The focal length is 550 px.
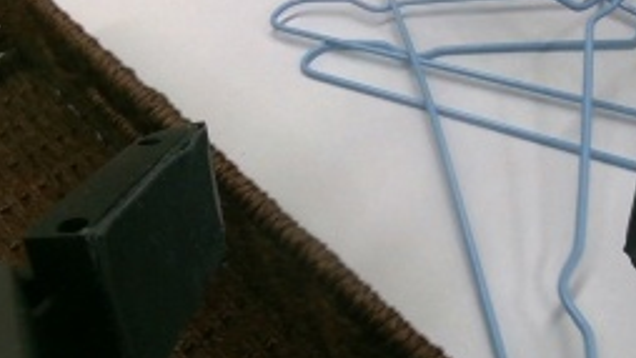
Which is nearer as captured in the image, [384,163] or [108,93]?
[108,93]

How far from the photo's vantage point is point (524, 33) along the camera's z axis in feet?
1.136

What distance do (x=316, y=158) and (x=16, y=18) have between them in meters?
0.156

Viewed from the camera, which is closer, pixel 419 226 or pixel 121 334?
pixel 121 334

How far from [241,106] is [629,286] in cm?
23.4

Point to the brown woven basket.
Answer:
(279, 321)

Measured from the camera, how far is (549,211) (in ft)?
0.871

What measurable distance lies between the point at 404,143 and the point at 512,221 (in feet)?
0.246

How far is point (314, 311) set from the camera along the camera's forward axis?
0.164 metres

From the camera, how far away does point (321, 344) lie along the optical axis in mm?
202

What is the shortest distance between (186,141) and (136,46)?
309 millimetres

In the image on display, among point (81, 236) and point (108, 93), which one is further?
point (108, 93)

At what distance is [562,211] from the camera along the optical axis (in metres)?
0.265

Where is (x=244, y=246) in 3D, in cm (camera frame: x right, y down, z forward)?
(-2.5, 2.4, 19.2)

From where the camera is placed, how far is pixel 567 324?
0.753ft

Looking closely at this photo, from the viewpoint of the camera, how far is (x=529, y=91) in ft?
1.030

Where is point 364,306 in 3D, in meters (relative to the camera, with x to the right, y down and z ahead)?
(0.011, 0.030, 0.124)

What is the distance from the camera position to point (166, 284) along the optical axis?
0.087 meters
